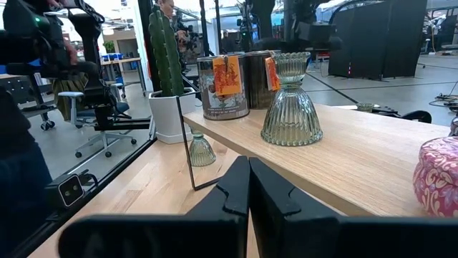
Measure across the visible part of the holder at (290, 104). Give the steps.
True size ≈ 9.5 cm
Opposite edges: (291, 53), (291, 145)
Apparent size = 145 − 53 = 92 px
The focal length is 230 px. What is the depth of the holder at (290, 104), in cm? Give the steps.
Distance from the camera = focal length × true size / apparent size = 230 × 9.5 / 92 = 23.8 cm
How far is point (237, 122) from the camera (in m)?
0.335
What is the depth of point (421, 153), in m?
0.133
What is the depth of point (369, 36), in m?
4.463
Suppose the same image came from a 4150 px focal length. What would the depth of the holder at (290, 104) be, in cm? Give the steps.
Distance from the camera = focal length × true size / apparent size = 4150 × 9.5 / 92 = 428.5 cm
